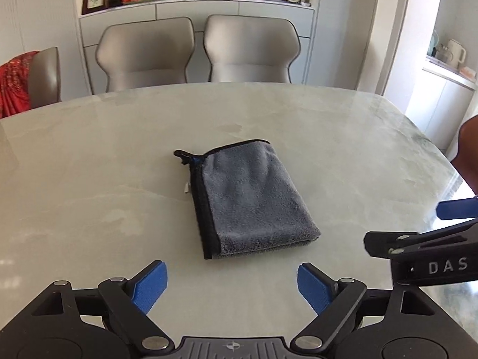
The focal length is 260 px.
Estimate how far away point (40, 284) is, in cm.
25.9
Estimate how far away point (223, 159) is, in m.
0.397
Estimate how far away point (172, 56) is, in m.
1.001
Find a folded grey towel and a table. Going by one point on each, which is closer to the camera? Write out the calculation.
Folded grey towel: pixel (253, 198), depth ~ 34.8 cm
Table: pixel (91, 179), depth ~ 38.9 cm
Comparison: 34.8 < 38.9
Closer to the camera: folded grey towel
